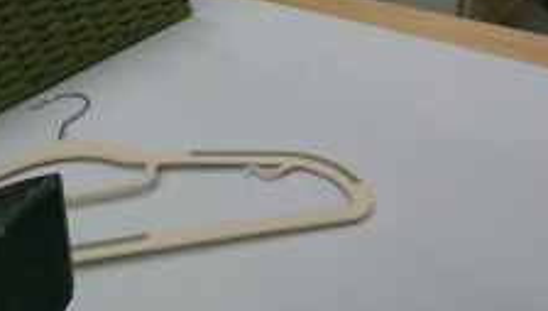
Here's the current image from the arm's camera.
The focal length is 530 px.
Q: Tell me how far into the scene the spot at pixel (130, 113) sits, measured from the camera.
A: 16.8 inches
Q: Tell me how far into the scene the spot at pixel (385, 219) sits, measured from the camera.
A: 12.2 inches
Q: Tell me how far into the scene the spot at pixel (245, 211) sits, measured from the camera.
A: 12.8 inches
Q: Tell me how far into the scene the spot at pixel (536, 55) sits, measured from the camera.
A: 17.7 inches
Q: Tell me how far into the scene the spot at pixel (125, 121) sits, measured from the camera.
A: 16.5 inches
Q: Tell me how far into the scene the spot at pixel (297, 241) sits, measured from the camera.
A: 11.9 inches
Q: Can you tell how far the spot at pixel (297, 302) is from the camera?
A: 10.6 inches
Q: Distance of the spot at pixel (297, 302) relative to the spot at pixel (245, 211)?
A: 2.9 inches
